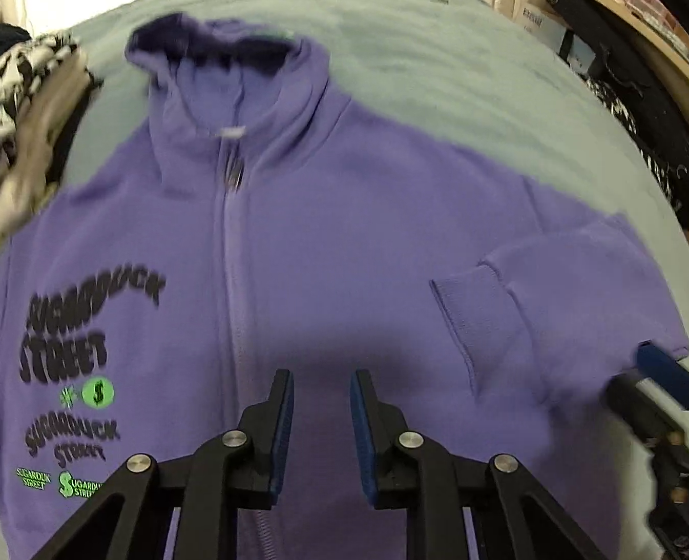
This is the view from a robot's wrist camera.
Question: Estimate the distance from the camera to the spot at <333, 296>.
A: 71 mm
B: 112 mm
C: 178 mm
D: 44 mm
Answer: C

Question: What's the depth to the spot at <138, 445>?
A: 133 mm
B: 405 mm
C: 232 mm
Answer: A

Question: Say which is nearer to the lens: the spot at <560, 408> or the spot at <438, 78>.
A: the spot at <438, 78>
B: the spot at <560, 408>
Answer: B

